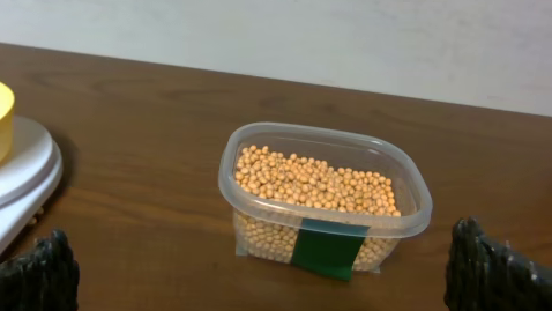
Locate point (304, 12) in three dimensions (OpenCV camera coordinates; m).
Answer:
(0.042, -0.215, 0.553)

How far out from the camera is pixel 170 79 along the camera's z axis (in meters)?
0.56

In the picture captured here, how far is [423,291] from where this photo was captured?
0.30 m

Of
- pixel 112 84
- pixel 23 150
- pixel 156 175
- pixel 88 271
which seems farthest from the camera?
pixel 112 84

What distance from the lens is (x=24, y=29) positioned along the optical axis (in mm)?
563

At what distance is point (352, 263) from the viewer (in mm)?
288

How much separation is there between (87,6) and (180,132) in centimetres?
28.6

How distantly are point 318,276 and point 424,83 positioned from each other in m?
0.43

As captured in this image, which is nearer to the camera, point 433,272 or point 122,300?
point 122,300

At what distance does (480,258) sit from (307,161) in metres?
0.26

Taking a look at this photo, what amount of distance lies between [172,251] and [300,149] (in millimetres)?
142

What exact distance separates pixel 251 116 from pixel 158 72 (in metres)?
0.19

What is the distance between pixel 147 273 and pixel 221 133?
21.0 cm

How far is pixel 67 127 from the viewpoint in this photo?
416 millimetres

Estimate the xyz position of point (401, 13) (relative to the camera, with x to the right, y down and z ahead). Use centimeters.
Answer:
(18.6, -21.2, 55.6)

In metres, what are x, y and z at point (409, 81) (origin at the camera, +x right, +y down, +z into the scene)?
(0.216, -0.121, 0.616)

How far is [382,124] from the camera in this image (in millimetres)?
532

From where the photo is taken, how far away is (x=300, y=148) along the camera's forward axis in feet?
1.14

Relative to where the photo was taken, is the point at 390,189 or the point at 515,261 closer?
the point at 515,261

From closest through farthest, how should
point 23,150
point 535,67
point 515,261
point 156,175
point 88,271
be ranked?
point 515,261 < point 88,271 < point 23,150 < point 156,175 < point 535,67

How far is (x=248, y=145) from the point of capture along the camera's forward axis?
329 mm

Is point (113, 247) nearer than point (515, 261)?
No

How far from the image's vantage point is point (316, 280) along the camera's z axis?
29.9 cm
